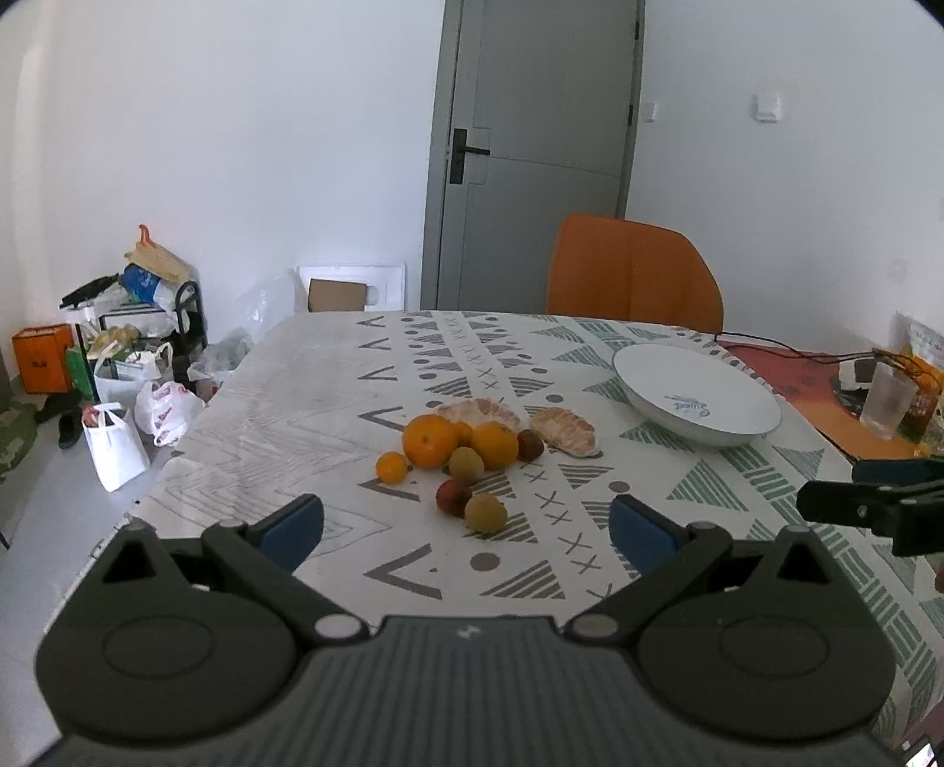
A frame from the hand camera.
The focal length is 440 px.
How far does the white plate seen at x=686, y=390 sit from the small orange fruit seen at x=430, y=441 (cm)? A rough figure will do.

Approx. 34 cm.

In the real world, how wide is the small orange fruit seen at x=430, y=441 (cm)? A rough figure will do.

Approx. 4 cm.

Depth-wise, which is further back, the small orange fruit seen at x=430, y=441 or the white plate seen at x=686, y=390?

The white plate.

